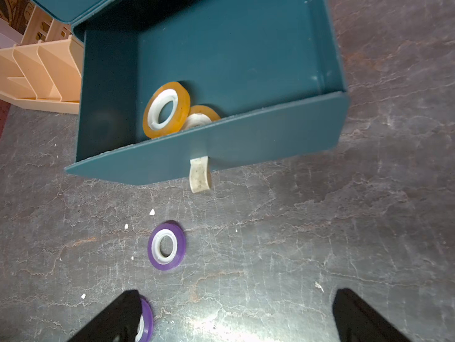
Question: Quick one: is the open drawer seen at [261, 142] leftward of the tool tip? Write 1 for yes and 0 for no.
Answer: 0

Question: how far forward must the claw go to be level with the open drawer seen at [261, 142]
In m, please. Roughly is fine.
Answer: 0.06 m

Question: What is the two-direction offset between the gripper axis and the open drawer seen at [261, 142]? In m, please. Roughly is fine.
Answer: 0.02 m to the right, then 0.05 m up

